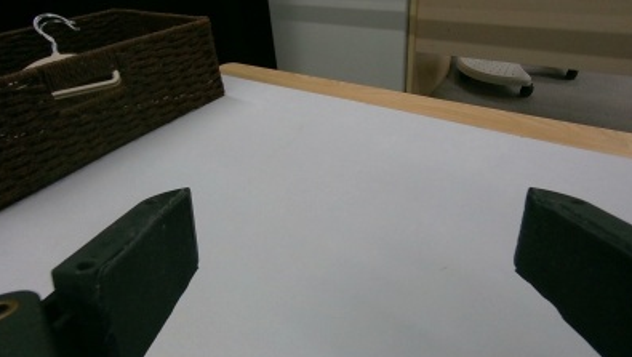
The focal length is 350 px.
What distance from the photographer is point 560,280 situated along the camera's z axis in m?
0.08

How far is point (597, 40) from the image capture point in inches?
43.40

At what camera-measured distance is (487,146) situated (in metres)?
0.38

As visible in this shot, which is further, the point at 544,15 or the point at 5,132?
the point at 544,15

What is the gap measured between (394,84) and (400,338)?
148.2 cm

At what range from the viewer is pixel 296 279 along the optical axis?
0.885 ft

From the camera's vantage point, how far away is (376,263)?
0.27 metres

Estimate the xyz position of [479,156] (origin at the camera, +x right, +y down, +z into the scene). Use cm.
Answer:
(17.5, -2.4, 36.8)

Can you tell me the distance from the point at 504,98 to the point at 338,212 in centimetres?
170.8

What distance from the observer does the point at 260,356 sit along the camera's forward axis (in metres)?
0.23

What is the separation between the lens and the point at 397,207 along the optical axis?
0.32 m

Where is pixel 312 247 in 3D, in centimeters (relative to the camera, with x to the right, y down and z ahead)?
(-0.2, 5.8, 29.5)

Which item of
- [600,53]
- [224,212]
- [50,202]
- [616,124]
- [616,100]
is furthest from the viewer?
[616,100]

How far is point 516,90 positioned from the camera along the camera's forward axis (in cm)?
175.5

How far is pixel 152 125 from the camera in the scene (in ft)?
1.60

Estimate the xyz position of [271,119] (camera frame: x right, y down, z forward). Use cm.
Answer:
(-6.2, -8.2, 48.6)

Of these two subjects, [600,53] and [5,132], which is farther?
[600,53]

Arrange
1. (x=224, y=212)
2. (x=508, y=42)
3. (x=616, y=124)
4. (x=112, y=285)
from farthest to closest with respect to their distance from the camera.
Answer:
(x=616, y=124) → (x=508, y=42) → (x=224, y=212) → (x=112, y=285)

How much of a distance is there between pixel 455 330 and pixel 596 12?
51.77 inches

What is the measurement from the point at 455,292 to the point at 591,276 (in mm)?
188

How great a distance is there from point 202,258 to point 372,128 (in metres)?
0.26

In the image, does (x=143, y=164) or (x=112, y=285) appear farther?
(x=143, y=164)

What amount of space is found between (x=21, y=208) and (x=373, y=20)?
1.40 meters
